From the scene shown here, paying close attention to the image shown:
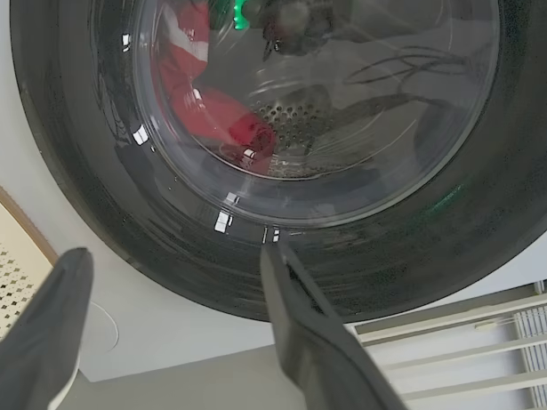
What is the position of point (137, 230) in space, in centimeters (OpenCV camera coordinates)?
(-12.9, 2.6, 40.3)

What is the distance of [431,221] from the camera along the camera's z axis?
1.341ft

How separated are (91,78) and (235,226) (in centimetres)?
19.3

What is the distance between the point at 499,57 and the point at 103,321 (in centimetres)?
50.4

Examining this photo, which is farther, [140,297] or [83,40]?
[140,297]

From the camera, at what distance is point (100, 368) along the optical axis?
23.51 inches

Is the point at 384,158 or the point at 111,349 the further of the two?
the point at 111,349

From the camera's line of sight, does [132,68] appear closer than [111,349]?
Yes

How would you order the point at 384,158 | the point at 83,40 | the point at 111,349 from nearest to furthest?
the point at 83,40 → the point at 384,158 → the point at 111,349

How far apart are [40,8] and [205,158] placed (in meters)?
0.203

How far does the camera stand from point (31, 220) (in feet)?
1.501

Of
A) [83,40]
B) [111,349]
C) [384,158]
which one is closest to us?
[83,40]

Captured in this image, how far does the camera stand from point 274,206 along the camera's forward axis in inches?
17.47

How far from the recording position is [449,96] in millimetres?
394

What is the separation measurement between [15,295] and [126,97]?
27.1cm

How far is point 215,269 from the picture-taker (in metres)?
0.427

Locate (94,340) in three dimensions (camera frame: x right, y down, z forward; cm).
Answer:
(-23.7, 18.3, 55.9)

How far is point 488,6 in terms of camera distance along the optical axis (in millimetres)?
351

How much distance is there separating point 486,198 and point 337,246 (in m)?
0.127

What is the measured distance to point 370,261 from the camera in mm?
425

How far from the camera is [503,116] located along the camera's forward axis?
37.1 cm

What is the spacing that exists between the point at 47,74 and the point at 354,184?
0.295 m

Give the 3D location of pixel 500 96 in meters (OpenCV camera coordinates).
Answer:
(0.174, -0.085, 0.369)
